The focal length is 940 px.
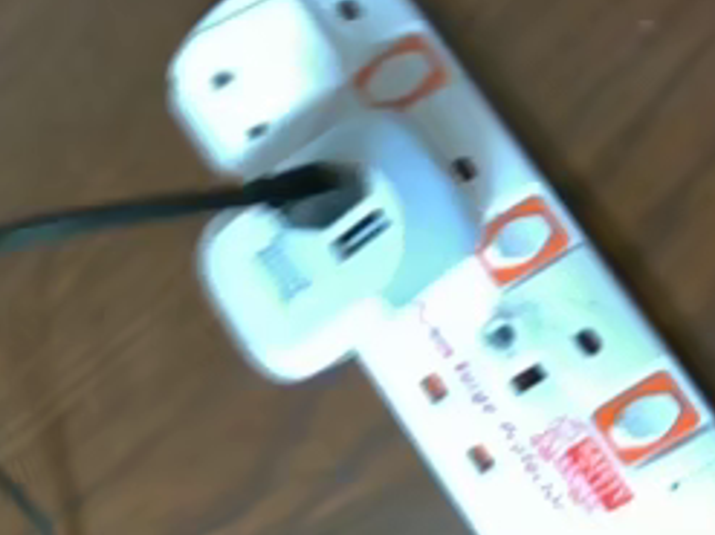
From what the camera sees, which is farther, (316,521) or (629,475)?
(316,521)

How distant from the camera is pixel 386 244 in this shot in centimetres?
23.6

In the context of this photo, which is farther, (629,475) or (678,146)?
(678,146)

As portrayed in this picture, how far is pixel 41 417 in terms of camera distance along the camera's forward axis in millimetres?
341

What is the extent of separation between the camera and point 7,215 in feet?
1.129

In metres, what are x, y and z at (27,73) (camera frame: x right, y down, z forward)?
(-0.122, -0.072, 0.340)

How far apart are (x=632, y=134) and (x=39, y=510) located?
0.243 m

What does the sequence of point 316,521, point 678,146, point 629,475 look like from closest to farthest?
point 629,475, point 678,146, point 316,521

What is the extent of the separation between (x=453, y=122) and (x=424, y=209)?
40mm

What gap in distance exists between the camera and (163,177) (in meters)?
0.322

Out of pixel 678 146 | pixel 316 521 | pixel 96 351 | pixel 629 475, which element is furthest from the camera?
pixel 96 351

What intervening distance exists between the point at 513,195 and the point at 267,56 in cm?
7.9

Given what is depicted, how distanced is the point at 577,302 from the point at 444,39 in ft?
0.292

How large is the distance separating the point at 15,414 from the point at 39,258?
2.44 inches

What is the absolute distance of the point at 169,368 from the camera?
323mm

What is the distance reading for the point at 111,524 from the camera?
332mm

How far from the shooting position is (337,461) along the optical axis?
0.995 feet

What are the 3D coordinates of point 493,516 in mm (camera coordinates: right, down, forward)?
(36, 69, 263)

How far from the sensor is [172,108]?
1.051 feet

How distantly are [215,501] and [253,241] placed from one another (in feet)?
0.377

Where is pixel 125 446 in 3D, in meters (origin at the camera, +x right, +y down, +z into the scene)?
(-0.084, 0.065, 0.329)

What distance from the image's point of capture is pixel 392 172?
0.235 m
